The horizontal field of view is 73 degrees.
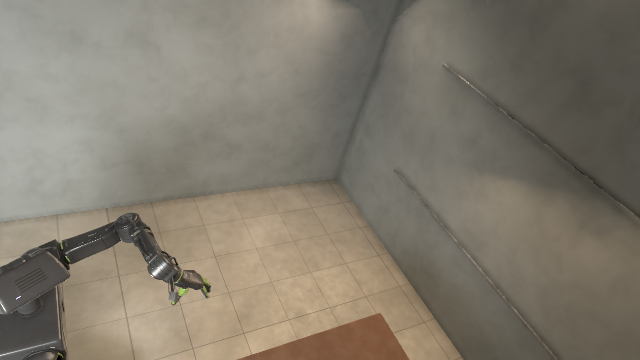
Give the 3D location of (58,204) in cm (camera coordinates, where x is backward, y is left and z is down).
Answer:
(-283.4, 171.2, 16.0)

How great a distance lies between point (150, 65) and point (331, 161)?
174.3cm

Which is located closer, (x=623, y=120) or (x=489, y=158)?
(x=623, y=120)

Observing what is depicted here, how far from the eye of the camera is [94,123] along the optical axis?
2572 millimetres

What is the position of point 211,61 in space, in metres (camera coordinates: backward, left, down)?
(-2.640, 0.662, -0.723)

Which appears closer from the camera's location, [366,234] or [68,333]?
[68,333]

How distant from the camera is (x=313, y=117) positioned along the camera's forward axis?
130.92 inches

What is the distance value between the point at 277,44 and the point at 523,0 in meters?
1.423

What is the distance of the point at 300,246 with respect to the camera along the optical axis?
3.216 meters

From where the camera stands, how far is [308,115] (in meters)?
3.289

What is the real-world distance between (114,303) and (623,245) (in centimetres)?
264.2

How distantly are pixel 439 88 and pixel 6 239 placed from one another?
2.842 metres

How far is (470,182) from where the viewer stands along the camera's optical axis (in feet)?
8.590

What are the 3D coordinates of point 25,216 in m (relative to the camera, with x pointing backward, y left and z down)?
(-2.784, 1.895, 0.235)

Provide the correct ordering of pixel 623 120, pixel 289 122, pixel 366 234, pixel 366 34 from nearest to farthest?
pixel 623 120, pixel 366 34, pixel 289 122, pixel 366 234

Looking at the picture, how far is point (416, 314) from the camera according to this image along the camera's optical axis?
3.011 m

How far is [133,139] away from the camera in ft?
9.054

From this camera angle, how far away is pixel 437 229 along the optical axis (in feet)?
9.531

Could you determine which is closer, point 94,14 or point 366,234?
point 94,14

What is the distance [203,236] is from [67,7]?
5.287 ft

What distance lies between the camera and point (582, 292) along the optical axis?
2099 millimetres

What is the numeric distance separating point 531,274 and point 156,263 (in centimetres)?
193.0

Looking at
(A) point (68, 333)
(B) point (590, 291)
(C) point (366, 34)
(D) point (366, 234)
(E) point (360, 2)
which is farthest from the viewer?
(D) point (366, 234)
